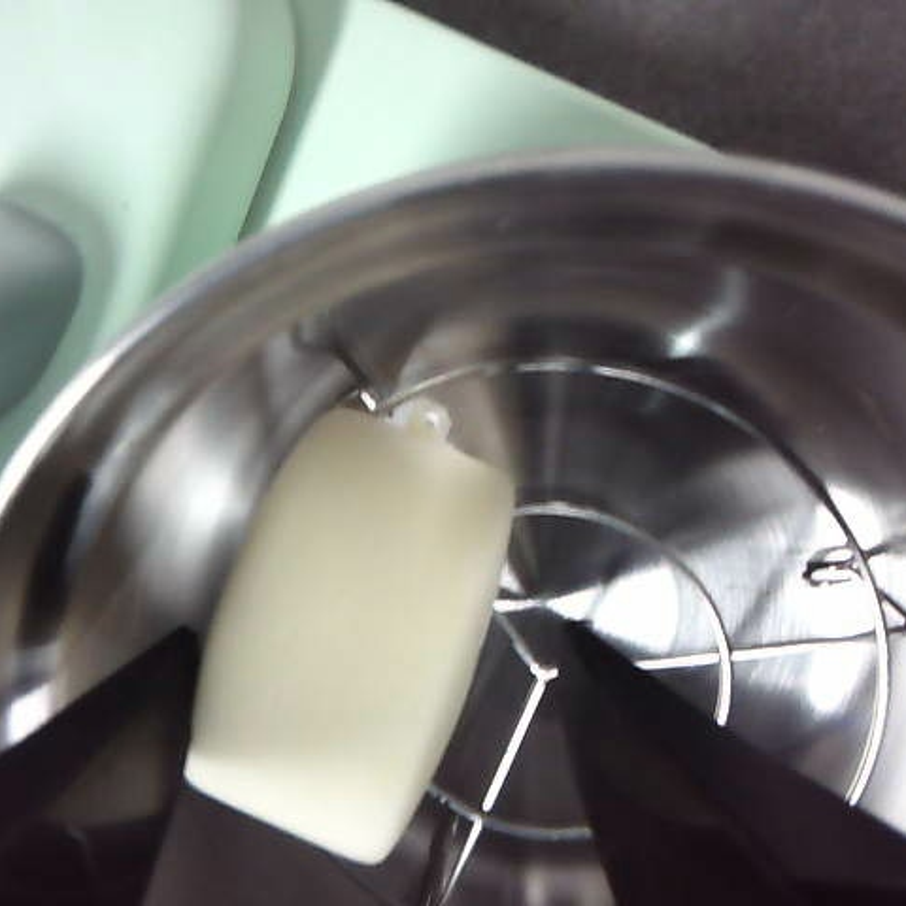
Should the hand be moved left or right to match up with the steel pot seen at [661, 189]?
right
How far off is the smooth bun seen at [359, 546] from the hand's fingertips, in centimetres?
2.7
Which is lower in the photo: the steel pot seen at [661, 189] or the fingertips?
the fingertips
